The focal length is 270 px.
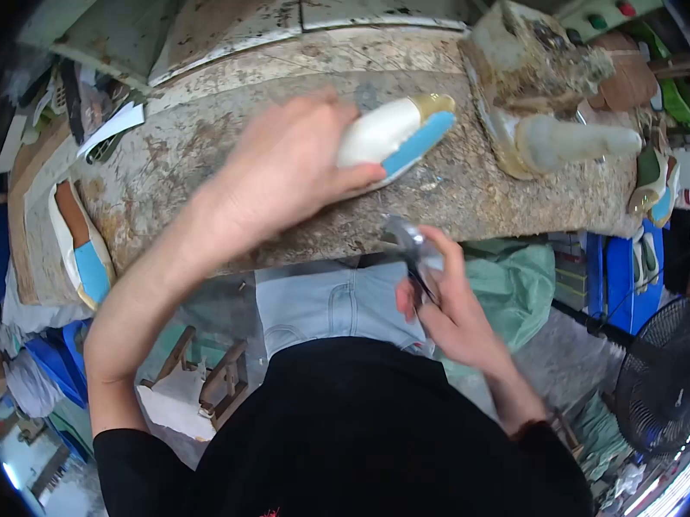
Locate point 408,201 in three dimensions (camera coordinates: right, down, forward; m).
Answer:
(0.071, -0.064, 0.290)

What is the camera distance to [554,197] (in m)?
0.289

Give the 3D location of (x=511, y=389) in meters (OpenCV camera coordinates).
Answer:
(0.205, 0.163, 0.253)

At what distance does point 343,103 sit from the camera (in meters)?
0.206

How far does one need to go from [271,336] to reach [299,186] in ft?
1.325

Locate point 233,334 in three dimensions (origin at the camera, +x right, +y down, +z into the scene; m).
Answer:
(-0.505, 0.339, 1.092)

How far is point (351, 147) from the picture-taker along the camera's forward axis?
0.717 ft

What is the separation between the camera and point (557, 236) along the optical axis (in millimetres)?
938

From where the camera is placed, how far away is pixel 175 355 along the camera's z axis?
866 mm

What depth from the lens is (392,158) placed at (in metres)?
0.232

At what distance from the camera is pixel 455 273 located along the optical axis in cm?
24.0

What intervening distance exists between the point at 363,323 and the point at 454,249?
25.4 cm

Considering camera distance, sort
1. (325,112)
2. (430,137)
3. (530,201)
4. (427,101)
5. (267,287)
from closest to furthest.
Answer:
(325,112)
(427,101)
(430,137)
(530,201)
(267,287)

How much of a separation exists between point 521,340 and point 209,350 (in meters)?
1.344

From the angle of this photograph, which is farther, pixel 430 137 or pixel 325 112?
pixel 430 137

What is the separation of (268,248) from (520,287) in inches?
30.16

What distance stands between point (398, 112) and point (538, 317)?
0.937 metres

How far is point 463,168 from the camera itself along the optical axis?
282 millimetres

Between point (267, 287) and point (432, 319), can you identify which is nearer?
point (432, 319)

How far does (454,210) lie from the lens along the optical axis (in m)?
0.294

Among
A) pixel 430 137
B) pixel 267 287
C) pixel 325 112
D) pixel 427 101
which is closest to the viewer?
pixel 325 112

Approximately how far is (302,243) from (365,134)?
5.58 inches
